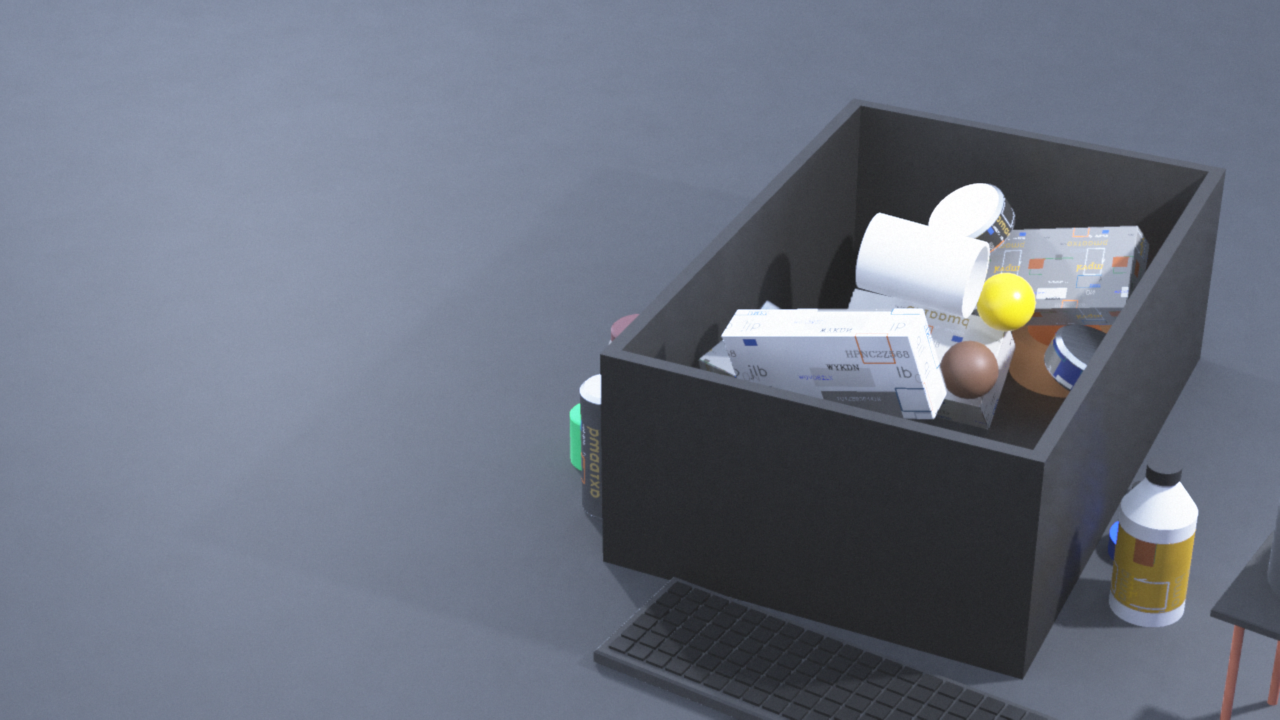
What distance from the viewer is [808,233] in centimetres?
241.3

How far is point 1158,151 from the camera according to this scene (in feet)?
9.47

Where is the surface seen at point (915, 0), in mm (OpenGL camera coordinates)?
(392, 511, -3319)

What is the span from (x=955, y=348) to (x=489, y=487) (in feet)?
1.53

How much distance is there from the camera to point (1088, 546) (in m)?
2.12

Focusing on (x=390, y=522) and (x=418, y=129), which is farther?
(x=418, y=129)

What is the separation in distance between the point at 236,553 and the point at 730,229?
0.56 m

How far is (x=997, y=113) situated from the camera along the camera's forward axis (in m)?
2.98

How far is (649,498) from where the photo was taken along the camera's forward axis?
2.08 m

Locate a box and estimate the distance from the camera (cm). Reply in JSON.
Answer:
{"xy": [1074, 271], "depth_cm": 231.6}

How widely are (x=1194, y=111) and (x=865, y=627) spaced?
121.4cm

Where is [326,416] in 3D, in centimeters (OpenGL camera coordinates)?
(-31.6, -5.7, -235.7)

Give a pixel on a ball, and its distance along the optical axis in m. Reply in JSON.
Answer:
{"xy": [969, 369], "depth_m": 2.232}

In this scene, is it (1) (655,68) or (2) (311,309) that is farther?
(1) (655,68)

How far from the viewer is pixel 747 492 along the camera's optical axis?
79.72 inches

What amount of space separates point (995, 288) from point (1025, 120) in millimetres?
760

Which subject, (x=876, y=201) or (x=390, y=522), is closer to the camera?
(x=390, y=522)

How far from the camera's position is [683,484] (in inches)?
80.81

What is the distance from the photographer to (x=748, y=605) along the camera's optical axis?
205.5 centimetres
